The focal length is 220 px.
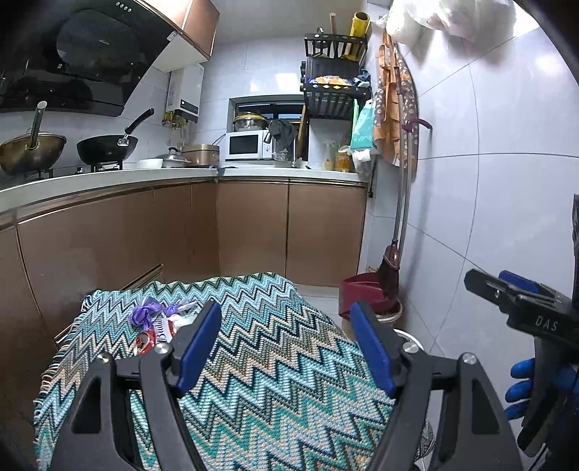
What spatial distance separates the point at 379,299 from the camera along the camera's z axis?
0.850m

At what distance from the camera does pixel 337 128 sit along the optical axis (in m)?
1.589

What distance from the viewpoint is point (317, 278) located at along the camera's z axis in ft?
4.556

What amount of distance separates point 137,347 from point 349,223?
1191 mm

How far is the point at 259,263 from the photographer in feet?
4.613

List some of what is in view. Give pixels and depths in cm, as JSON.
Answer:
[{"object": "zigzag-patterned cloth", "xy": [275, 362], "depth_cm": 34.2}]

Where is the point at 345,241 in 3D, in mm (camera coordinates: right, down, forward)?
(349, -13, 1295)

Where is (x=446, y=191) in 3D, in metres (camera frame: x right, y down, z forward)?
(0.534, -0.173, 0.588)

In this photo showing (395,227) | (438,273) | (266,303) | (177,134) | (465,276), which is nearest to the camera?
(465,276)

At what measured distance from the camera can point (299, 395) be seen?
276mm

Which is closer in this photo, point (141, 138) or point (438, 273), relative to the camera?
point (438, 273)

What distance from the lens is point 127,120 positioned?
3.165ft

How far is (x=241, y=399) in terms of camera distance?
0.855 ft

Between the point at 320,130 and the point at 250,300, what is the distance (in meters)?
1.548

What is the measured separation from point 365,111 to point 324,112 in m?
0.596

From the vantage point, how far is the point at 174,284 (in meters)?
0.547

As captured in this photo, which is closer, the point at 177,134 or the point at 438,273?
the point at 438,273

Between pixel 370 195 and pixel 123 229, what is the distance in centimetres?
112.8
